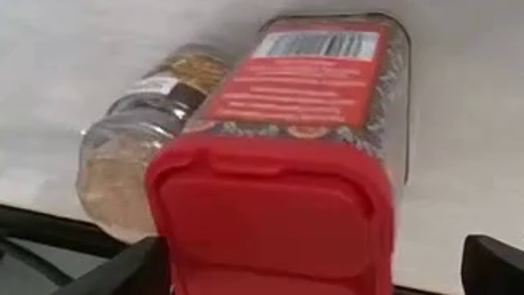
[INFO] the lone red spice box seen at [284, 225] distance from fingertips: 17mm
